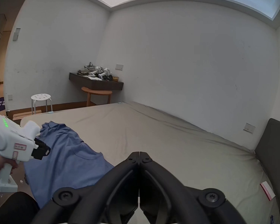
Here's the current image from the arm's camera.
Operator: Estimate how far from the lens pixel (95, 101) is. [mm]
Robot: About 2227 millimeters.
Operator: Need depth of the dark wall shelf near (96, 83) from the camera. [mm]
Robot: Approximately 1331 millimeters.
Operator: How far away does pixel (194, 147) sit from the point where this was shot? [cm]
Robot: About 77.4 centimeters.
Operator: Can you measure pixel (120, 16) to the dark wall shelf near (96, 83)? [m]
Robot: ~1.607 meters
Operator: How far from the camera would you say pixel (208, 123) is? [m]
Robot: Maybe 1.156 meters.
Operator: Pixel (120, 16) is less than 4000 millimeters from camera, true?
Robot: Yes.
